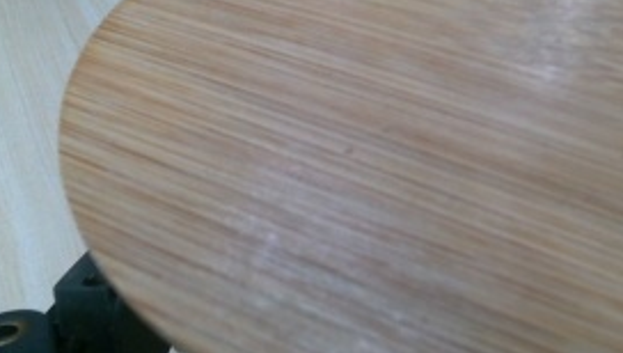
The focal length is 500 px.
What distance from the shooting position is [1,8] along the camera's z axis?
8.91 inches

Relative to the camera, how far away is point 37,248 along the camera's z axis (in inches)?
6.21

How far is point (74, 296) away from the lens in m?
0.07

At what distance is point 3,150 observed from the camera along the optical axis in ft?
0.59

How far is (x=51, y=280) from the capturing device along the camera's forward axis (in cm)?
15.1

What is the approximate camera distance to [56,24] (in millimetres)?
219

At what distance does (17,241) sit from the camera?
0.522 feet

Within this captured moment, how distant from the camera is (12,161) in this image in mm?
177

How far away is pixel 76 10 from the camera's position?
224 millimetres
